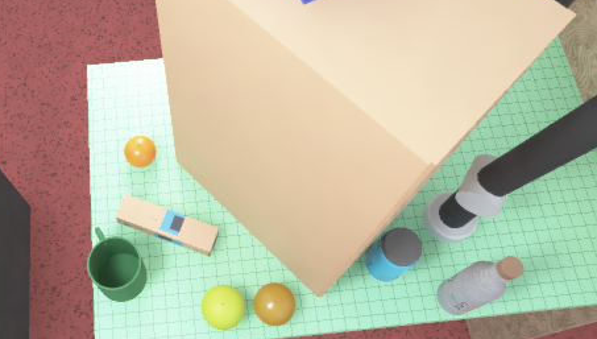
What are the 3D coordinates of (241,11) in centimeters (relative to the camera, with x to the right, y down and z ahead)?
(-5.2, -14.7, 59.5)

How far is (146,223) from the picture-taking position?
1.097 meters

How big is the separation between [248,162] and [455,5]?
0.371 metres

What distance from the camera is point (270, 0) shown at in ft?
1.974

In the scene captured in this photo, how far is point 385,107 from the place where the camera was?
57.5 centimetres

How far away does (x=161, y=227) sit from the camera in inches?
43.23

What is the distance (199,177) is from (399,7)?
61.1 centimetres

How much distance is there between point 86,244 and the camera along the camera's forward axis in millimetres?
1941

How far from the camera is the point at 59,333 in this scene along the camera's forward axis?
6.039ft

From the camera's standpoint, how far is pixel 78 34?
2.199m

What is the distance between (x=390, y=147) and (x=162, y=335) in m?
0.646

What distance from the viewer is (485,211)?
103.2cm

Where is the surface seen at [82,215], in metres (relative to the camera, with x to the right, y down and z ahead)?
(-0.675, 0.147, 1.971)

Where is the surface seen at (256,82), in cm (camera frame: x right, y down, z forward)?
(-4.5, -9.2, 68.5)

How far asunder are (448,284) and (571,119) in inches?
15.55

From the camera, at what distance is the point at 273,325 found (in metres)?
1.064
